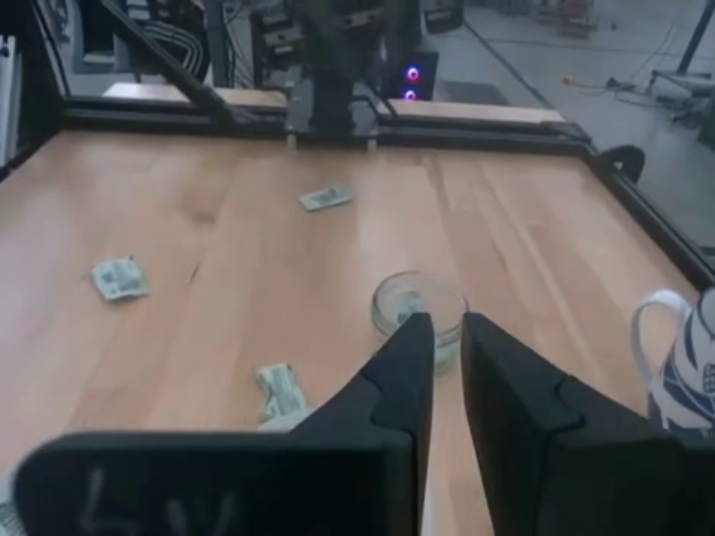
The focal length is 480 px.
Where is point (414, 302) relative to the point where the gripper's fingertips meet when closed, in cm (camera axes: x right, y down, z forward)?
(2.4, 0.8, 26.0)

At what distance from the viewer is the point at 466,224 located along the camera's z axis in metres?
0.535

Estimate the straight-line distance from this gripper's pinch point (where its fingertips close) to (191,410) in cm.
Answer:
26.9

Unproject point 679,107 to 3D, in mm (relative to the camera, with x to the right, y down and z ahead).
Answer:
(2488, -1238, 3505)

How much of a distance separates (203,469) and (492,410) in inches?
2.28

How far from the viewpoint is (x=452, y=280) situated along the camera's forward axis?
0.453 meters

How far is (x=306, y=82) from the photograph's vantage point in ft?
2.253

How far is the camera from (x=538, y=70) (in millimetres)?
4015

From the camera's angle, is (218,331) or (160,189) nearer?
(218,331)

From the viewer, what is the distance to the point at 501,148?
696mm

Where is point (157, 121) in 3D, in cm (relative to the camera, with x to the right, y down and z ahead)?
(-26.2, -19.3, 66.2)

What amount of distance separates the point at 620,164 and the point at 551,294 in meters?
0.328

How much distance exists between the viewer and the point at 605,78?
4.026m

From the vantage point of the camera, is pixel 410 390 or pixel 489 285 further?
pixel 489 285

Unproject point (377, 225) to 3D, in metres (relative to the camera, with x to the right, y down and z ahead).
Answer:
(0.023, -0.046, 0.522)

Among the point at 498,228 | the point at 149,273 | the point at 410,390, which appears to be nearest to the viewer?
the point at 410,390

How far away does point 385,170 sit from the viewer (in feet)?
2.057

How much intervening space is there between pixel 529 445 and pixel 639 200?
609mm

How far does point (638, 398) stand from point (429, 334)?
335mm

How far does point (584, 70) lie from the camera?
4.086m

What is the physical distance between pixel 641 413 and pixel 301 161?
0.472 meters

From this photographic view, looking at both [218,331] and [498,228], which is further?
[498,228]

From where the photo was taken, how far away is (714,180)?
2.784 meters

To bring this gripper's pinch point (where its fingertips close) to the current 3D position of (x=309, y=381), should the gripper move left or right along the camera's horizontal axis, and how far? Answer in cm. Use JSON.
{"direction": "left", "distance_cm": 5.4}

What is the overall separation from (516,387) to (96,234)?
1.622ft

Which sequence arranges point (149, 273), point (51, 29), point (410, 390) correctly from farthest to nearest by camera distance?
point (51, 29), point (149, 273), point (410, 390)

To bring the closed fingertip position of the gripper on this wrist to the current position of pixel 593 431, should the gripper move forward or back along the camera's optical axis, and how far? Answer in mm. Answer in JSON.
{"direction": "back", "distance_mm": 51}
